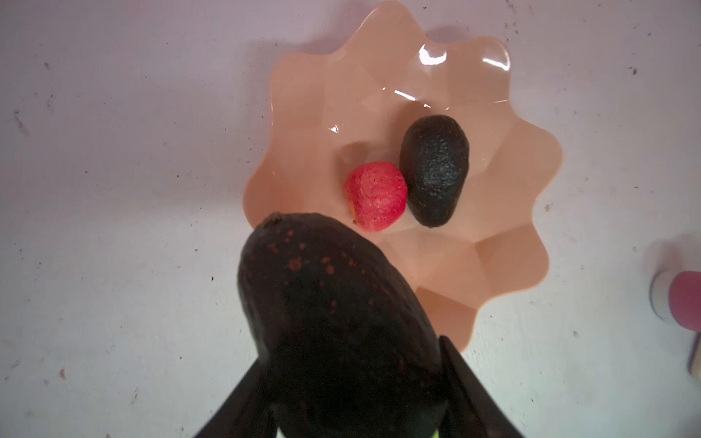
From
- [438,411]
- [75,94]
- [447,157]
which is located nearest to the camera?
[438,411]

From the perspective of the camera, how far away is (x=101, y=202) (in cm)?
21.3

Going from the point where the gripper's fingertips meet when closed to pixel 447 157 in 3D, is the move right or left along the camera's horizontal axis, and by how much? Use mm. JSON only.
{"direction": "right", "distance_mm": 76}

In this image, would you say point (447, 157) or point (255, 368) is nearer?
point (255, 368)

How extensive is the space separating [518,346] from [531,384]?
0.133 feet

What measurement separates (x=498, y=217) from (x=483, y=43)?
14.0 cm

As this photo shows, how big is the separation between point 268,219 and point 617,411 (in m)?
0.438

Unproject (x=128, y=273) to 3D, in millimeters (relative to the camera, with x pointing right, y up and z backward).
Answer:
(-196, -47, -213)

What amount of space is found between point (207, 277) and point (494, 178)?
11.12 inches

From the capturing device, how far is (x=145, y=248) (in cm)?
21.6

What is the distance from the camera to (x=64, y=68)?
21.4 centimetres

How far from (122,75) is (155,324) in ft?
0.692

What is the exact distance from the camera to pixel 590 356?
277mm

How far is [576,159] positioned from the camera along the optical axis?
289mm

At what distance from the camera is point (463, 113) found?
0.767 feet

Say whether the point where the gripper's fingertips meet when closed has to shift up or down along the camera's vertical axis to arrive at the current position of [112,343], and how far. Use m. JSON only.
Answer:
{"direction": "down", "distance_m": 0.052}

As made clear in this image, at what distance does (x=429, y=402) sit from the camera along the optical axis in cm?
6.8

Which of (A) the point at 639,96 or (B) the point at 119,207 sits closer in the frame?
(B) the point at 119,207

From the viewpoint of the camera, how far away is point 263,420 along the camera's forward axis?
0.207 feet

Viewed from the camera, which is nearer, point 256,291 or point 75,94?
point 256,291

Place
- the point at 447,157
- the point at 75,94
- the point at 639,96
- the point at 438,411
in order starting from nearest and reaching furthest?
the point at 438,411, the point at 447,157, the point at 75,94, the point at 639,96

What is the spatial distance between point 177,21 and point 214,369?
0.997 feet

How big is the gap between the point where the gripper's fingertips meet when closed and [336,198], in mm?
152

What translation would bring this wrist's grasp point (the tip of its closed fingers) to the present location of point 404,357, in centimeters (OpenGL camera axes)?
(1.4, 1.6, 3.0)

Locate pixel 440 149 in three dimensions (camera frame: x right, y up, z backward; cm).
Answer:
(6.9, 4.8, -19.3)

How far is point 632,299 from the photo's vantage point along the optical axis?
28.9cm

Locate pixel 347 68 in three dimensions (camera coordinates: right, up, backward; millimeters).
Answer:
(-5, 114, -204)
